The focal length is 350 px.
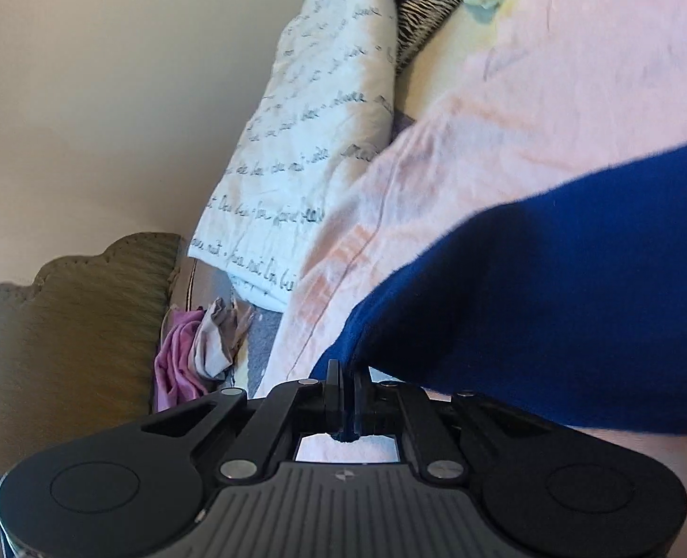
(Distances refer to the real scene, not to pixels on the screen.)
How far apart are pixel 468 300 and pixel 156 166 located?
5.754 ft

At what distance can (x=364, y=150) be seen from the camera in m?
0.321

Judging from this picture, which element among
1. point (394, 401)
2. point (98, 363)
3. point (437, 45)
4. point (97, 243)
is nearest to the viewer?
point (394, 401)

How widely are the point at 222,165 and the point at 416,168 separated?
1.582 metres

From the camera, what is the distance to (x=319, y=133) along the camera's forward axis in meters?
0.368

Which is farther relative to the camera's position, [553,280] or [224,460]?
[553,280]

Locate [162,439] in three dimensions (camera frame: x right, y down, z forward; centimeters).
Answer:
(-3.7, 3.3, 6.0)

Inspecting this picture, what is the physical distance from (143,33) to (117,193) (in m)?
0.831

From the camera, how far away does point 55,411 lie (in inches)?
29.21

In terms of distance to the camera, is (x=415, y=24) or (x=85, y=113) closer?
(x=415, y=24)

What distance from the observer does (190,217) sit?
5.633ft

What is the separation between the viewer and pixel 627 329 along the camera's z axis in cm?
9.4

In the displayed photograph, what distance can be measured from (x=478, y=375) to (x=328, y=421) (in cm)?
8.9

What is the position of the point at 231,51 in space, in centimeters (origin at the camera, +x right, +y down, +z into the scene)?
(-48.8, -99.9, 124.8)

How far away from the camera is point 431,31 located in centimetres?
35.3

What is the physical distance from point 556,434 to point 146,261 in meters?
1.610

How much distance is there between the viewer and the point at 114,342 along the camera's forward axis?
102.7cm

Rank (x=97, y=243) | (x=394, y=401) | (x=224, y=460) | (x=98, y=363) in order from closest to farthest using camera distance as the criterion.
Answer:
1. (x=224, y=460)
2. (x=394, y=401)
3. (x=98, y=363)
4. (x=97, y=243)

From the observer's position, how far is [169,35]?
111.5 centimetres

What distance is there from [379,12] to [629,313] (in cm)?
41.3

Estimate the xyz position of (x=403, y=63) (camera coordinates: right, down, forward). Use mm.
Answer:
(75, -269, 376)

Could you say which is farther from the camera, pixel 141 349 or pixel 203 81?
pixel 203 81

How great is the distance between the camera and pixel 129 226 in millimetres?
1616
